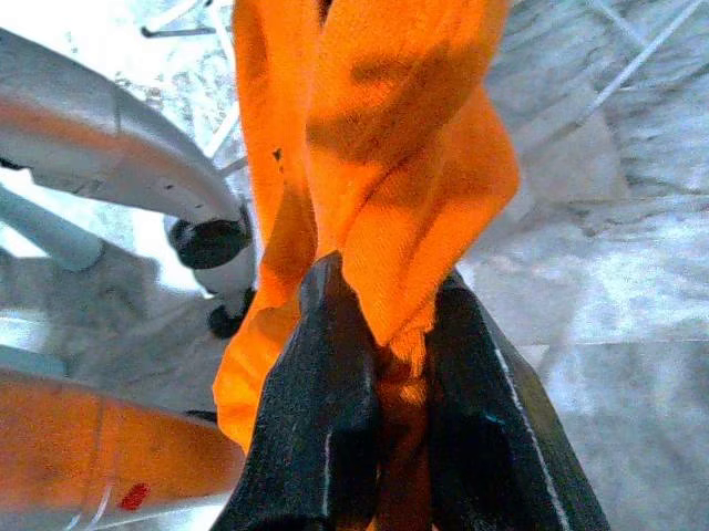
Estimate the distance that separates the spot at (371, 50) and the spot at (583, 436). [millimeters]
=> 821 millimeters
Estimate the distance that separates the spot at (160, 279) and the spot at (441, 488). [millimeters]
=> 932 millimeters
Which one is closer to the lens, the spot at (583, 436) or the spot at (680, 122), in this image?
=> the spot at (583, 436)
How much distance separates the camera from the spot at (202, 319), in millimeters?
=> 860 millimeters
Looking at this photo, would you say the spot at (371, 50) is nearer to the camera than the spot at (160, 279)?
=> yes
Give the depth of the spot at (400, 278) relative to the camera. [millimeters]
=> 64 millimeters
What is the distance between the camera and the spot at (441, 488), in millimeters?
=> 62 millimeters
